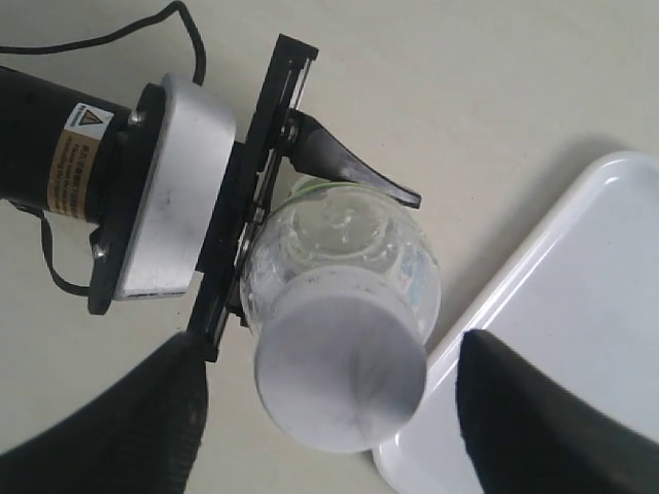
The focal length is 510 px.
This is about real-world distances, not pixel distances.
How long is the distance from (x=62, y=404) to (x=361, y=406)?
0.33m

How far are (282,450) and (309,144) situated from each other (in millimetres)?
221

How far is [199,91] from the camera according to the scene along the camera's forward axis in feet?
0.52

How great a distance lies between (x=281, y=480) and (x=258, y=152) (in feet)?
0.77

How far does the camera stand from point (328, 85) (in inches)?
13.66

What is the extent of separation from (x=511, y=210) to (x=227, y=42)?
22.4 cm

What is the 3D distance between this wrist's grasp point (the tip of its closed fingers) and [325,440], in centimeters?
1.7

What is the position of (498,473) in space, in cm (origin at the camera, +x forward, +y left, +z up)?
(9.6, -3.2, -4.6)

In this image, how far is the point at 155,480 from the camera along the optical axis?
0.290ft

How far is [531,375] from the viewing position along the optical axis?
0.311ft

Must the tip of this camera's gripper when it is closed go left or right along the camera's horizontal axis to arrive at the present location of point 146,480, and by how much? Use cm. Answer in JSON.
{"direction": "left", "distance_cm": 3.1}

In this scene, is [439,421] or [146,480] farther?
[439,421]

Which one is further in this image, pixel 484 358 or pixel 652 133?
pixel 652 133

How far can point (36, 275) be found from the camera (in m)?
0.36

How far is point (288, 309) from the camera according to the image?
106mm

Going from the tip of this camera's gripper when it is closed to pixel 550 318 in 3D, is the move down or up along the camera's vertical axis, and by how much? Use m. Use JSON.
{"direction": "down", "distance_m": 0.025}

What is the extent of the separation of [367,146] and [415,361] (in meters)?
0.25

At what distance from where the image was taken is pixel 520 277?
32.6 centimetres

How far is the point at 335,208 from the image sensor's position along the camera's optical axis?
168 millimetres

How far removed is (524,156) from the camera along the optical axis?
0.33 m

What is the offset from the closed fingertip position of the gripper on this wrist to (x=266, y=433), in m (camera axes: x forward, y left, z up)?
(0.224, 0.043, -0.106)

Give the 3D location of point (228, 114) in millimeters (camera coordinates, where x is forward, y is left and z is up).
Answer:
(162, 32, 36)

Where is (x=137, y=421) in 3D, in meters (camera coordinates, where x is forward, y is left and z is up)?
(0.080, 0.030, -0.030)

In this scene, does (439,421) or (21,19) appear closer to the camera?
(439,421)

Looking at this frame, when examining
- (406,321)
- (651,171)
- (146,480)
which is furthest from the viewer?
(651,171)

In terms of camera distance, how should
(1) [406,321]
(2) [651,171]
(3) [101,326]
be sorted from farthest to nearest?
(3) [101,326], (2) [651,171], (1) [406,321]

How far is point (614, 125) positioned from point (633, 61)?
0.141 feet
